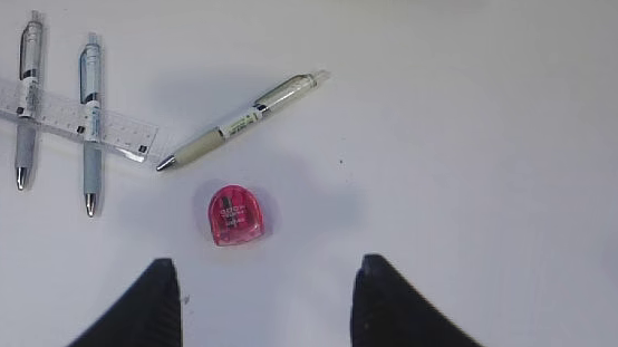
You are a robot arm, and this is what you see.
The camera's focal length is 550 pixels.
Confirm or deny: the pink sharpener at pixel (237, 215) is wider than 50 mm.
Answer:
No
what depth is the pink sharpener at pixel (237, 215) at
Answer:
Roughly 0.379 m
